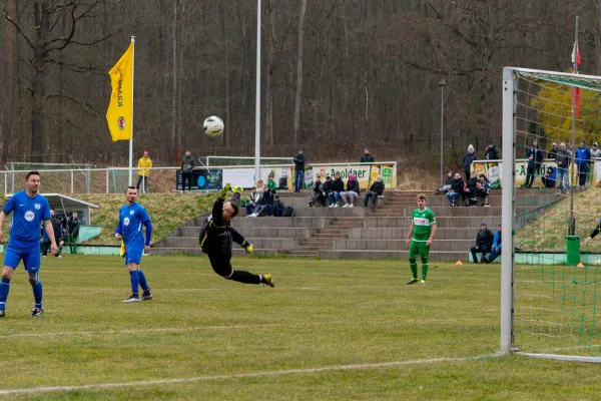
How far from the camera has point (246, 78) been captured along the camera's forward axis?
72.6m

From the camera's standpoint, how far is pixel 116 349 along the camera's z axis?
10062mm

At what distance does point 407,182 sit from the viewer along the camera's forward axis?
52500mm

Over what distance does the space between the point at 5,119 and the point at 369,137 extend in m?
23.6

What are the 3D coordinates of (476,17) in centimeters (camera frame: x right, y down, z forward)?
(998, -1038, 5575)

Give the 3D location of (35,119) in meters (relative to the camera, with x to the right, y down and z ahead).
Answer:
(-16.28, -4.96, 60.34)

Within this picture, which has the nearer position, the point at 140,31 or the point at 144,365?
the point at 144,365

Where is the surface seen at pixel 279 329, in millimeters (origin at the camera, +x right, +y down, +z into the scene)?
(-251, 1575, 12016)

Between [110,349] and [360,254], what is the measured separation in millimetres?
26899

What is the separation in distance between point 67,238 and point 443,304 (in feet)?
92.9

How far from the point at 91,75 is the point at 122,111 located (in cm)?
3129

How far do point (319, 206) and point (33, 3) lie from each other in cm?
2788

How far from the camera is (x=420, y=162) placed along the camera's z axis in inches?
2255

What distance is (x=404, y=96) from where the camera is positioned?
68375mm

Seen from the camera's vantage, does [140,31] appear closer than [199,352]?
No

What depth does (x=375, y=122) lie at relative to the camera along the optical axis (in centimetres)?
6950

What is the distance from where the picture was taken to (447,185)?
40.2 meters

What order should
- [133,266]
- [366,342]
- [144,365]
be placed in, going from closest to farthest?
1. [144,365]
2. [366,342]
3. [133,266]

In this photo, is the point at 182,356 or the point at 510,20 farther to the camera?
the point at 510,20

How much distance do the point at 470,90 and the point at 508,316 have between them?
162 ft

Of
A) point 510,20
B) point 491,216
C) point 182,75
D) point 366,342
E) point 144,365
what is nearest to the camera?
point 144,365

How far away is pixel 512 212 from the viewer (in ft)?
32.6

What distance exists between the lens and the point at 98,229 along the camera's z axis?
42625mm
